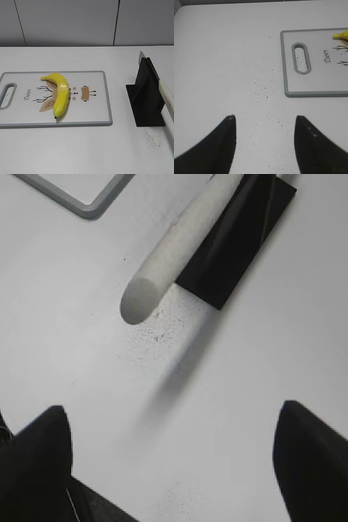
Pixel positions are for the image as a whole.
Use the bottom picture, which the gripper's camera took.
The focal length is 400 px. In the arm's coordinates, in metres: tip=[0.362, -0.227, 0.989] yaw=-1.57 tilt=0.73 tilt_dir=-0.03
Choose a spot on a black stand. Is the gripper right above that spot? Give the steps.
Black stand: at (239, 234)
Going straight down, the gripper lands at: (165, 460)
Error right in the picture ≈ 0.069 m
Error up in the picture ≈ 0.204 m
Picture right, in the arm's axes = (cos(yaw), sin(yaw)) = (cos(-1.57), sin(-1.57)) = (0.001, -1.000)
Picture up, in the arm's axes = (-sin(yaw), cos(yaw)) = (1.000, 0.001)
Move = error right × picture right + error up × picture up = 0.069 × (0.001, -1.000) + 0.204 × (1.000, 0.001) = (0.204, -0.069) m
New position = tip + move = (0.362, -0.227) + (0.204, -0.069) = (0.566, -0.296) m
Length of the move = √(0.204² + (-0.069)²) = 0.215 m
Lined up (within 0.02 m)? 0.215 ≥ 0.02, so no
